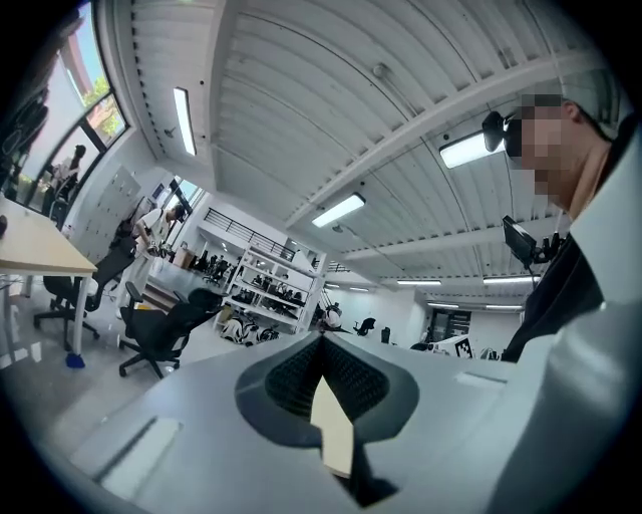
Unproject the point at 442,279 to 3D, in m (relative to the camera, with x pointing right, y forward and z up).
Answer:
(3.444, 3.527, -0.670)

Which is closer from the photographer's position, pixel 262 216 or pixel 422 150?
pixel 422 150

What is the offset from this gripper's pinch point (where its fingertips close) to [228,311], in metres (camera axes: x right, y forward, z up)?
(-1.751, 2.407, -1.012)

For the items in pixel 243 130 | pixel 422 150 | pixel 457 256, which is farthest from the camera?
pixel 457 256

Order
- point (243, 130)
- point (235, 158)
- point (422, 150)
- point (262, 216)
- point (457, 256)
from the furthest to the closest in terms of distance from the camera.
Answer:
point (262, 216), point (457, 256), point (235, 158), point (243, 130), point (422, 150)

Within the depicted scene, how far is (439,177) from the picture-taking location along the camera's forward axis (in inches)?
52.75

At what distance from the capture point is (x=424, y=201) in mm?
1754

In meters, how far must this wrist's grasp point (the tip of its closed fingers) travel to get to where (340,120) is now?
1.809

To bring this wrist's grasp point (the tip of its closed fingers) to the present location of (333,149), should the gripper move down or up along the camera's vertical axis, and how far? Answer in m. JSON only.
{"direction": "up", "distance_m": 1.318}

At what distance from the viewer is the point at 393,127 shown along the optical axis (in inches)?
43.10

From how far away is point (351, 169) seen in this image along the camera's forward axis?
1619mm

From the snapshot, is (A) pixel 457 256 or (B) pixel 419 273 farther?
(B) pixel 419 273

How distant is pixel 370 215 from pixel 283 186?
5.275ft

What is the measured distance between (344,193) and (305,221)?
1483 millimetres

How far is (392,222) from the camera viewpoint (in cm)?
244.7

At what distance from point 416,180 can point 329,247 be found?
3.038 m

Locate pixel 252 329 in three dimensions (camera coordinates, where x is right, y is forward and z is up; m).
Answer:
(-1.254, 2.499, -1.374)

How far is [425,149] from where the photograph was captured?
1.142 meters

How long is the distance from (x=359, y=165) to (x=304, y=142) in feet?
2.425

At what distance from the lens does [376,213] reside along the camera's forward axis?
2396 millimetres

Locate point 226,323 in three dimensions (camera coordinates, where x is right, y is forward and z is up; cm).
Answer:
(-165.5, 228.6, -120.3)

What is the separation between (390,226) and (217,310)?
9.139 ft

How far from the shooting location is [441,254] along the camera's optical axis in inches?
104.46

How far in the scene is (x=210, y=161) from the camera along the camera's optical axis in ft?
6.597

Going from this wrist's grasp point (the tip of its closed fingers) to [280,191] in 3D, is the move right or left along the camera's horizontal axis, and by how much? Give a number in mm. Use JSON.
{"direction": "left", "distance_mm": 760}

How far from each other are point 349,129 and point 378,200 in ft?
3.669

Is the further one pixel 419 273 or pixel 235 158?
pixel 419 273
